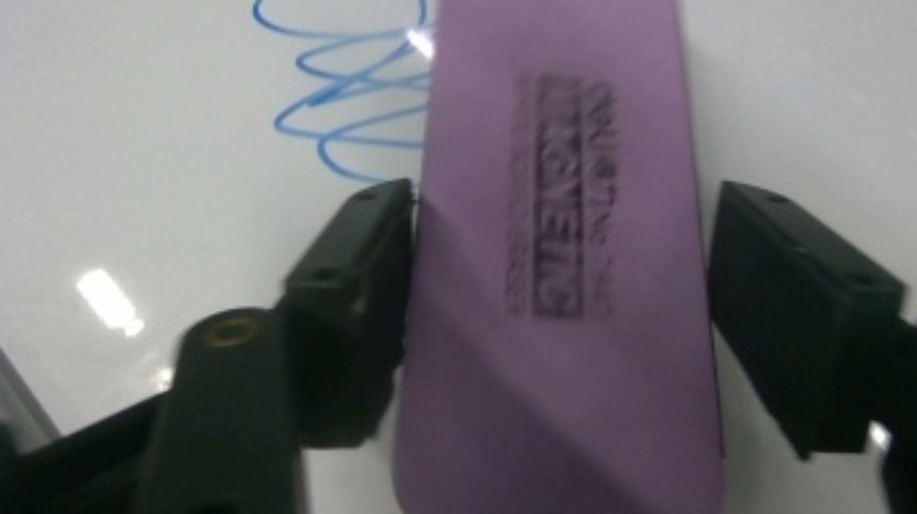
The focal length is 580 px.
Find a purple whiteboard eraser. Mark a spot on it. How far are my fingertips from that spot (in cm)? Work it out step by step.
Where the fingertips would meet: pixel (551, 227), depth ≈ 11.2 cm
Purple whiteboard eraser: pixel (558, 414), depth ≈ 7.9 cm
Ahead = object depth − fingertip depth = 7.9 − 11.2 = -3.3 cm
Right of the fingertips ≈ -0.2 cm
Down from the fingertips ≈ 2.3 cm
Total distance = √(ahead² + right² + down²) = √((-3.3)² + (-0.2)² + 2.3²) = 4.0 cm
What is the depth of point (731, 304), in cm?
8.7
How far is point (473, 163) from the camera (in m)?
0.090
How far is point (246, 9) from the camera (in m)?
0.156
